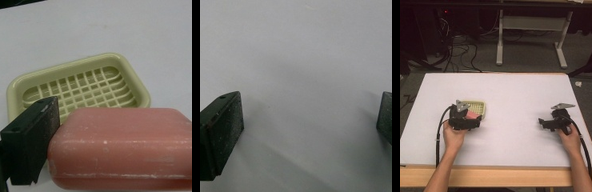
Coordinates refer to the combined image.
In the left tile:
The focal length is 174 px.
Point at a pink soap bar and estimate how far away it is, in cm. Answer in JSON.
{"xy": [133, 147], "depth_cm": 6.8}
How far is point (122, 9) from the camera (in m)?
0.306
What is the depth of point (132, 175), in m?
0.069
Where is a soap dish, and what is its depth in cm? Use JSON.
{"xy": [81, 86], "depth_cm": 18.7}
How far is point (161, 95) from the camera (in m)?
0.199
